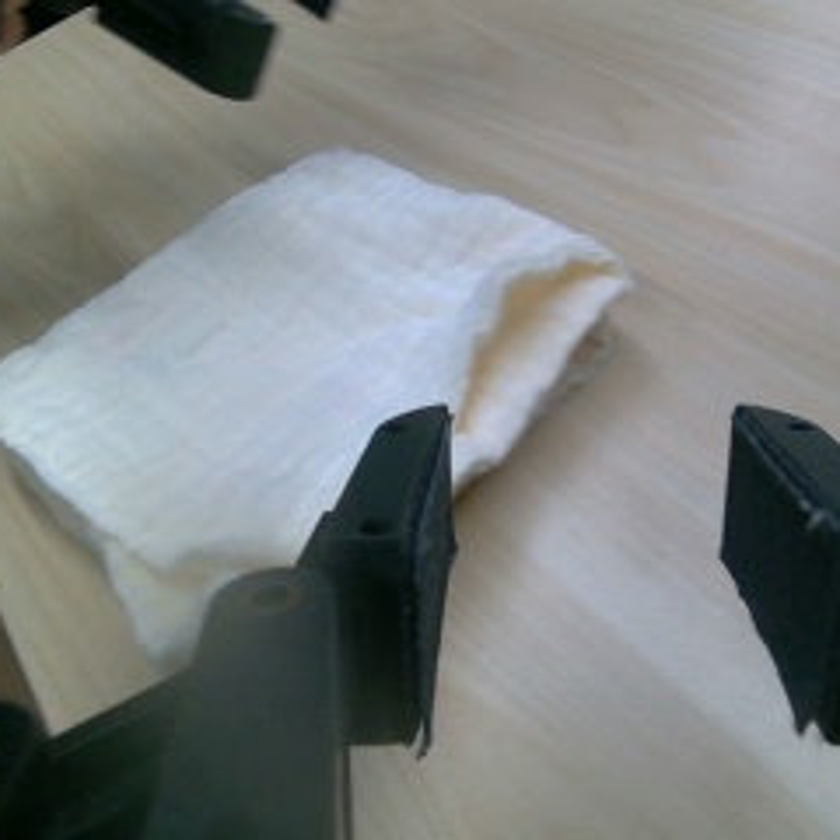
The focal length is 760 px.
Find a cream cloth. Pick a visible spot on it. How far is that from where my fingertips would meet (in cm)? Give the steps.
Where the fingertips would meet: at (584, 463), depth ≈ 11.2 cm
Cream cloth: at (369, 295), depth ≈ 21.7 cm
Forward = object depth − fingertip depth = 21.7 − 11.2 = 10.5 cm
Right of the fingertips ≈ -5.3 cm
Down from the fingertips ≈ -4.2 cm
Distance = √(forward² + right² + down²) = √(10.5² + (-5.3)² + (-4.2)²) = 12.5 cm
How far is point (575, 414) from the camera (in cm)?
19.9
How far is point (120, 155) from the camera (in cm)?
33.3
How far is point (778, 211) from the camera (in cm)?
22.7
